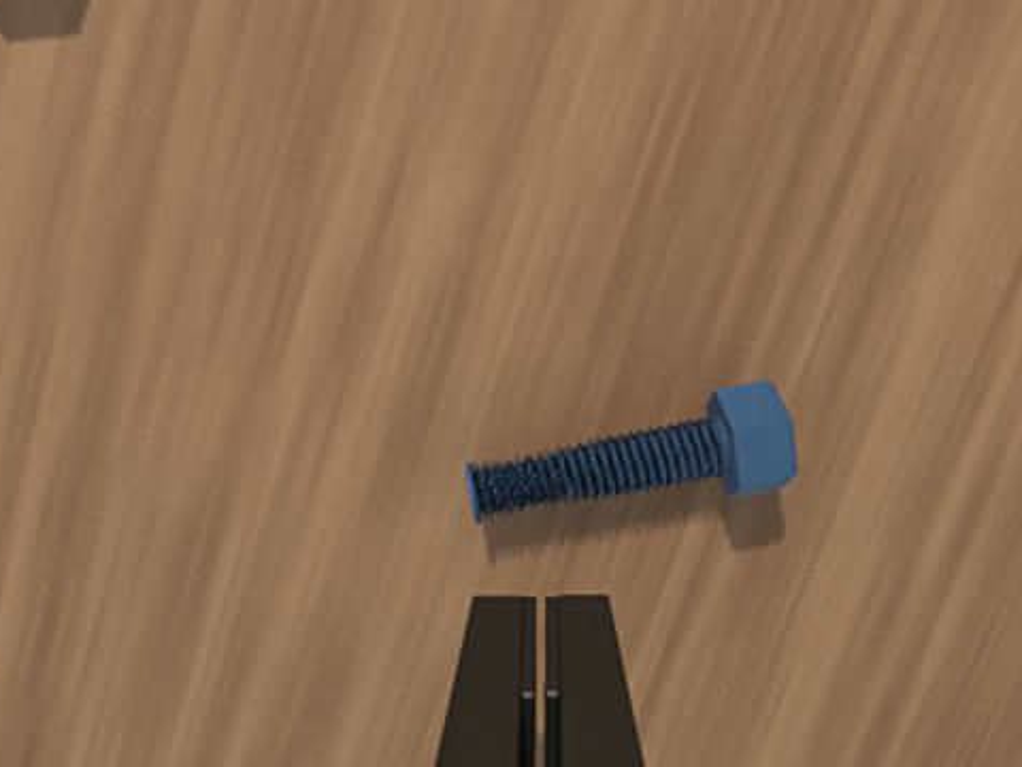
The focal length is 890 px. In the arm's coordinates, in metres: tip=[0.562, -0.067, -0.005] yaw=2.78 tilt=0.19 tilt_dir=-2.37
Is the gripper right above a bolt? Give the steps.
Bolt: at (671, 454)
Going straight down, the gripper lands at: (522, 546)
Error right in the image ~ 0.022 m
Error up in the image ~ 0.018 m
Image right, in the arm's axes = (cos(yaw), sin(yaw)) = (cos(2.78), sin(2.78)) = (-0.935, 0.354)
Image up, in the arm's axes = (-sin(yaw), cos(yaw)) = (-0.354, -0.935)
Move = error right * image right + error up * image up = 0.022 * (-0.935, 0.354) + 0.018 * (-0.354, -0.935) = (-0.027, -0.009) m
Goal = tip + move = (0.562, -0.067) + (-0.027, -0.009) = (0.535, -0.076) m
Distance to move = sqrt((-0.027)**2 + (-0.009)**2) = 0.028 m
Lined up (within 0.02 m)? 0.028 >= 0.02, so no
